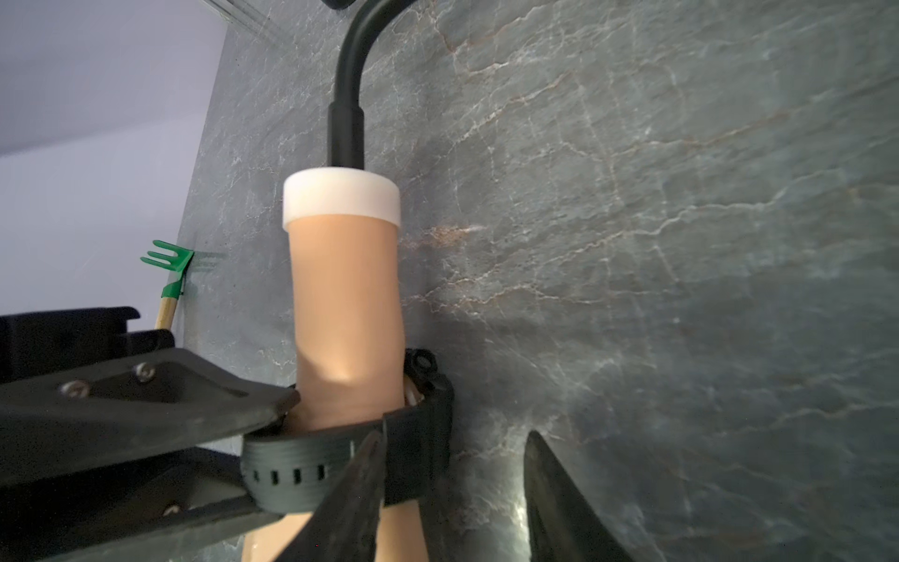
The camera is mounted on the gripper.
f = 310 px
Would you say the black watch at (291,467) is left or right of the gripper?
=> left
